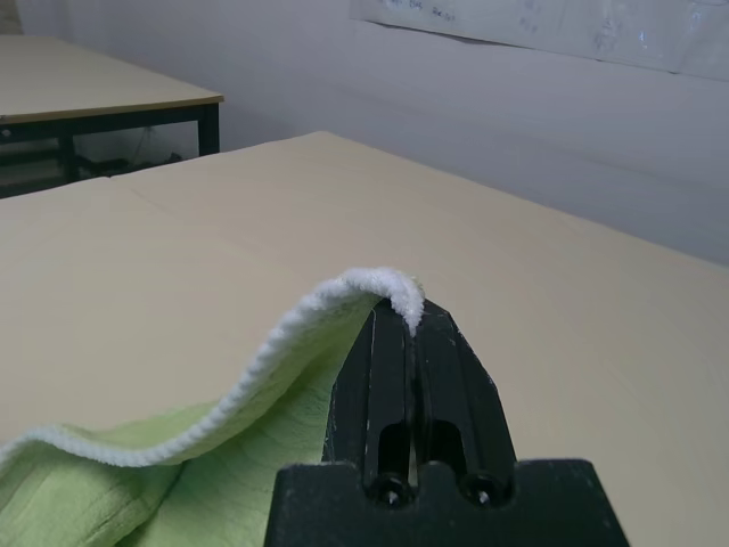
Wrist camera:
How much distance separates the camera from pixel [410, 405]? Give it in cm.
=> Maybe 8.4 cm.
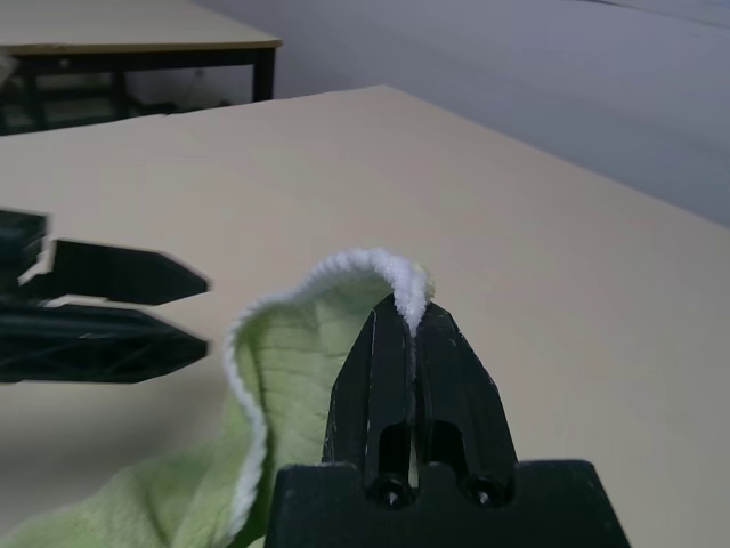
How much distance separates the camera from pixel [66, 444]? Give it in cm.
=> Maybe 28.3 cm.
